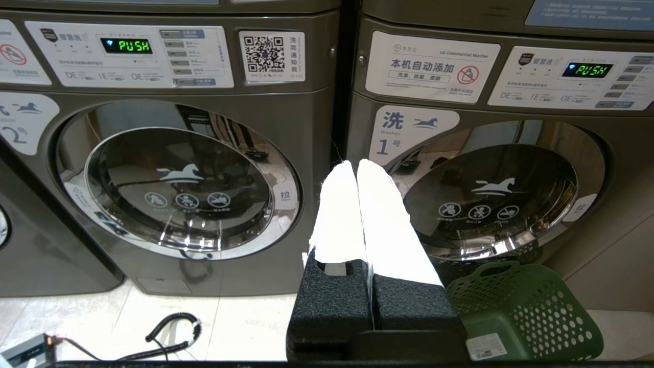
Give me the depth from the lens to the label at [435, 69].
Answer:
53 cm or so.
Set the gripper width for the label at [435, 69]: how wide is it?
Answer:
I'd estimate 10 cm.
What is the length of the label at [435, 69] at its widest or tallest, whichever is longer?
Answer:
around 19 cm
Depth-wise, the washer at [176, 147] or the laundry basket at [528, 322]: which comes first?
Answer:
The washer is in front.
